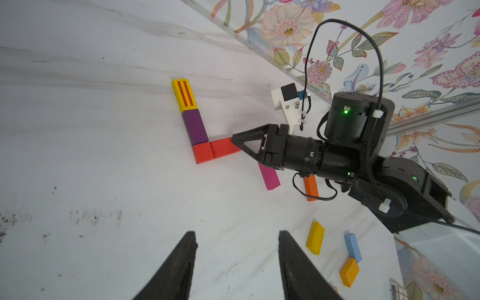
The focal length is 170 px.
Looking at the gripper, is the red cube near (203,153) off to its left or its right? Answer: Hmm, left.
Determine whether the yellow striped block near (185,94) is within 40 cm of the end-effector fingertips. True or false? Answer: true
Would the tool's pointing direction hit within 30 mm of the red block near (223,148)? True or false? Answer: false
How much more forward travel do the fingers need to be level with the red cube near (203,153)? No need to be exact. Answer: Around 19 cm forward.
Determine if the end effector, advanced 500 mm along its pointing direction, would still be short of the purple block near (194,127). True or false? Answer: false
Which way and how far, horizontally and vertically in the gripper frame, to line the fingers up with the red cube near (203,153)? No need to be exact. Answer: To center the red cube near (203,153) on the tool axis, the gripper moves 6 cm left and 5 cm down.
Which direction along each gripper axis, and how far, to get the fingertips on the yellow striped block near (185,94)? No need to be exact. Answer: Shift 9 cm left, 3 cm up and 25 cm forward.
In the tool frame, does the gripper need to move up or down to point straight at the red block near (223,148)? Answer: To aim directly at the red block near (223,148), the end effector must shift, in its own frame, down.
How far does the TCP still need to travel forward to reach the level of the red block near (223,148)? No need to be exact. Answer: Still 22 cm.
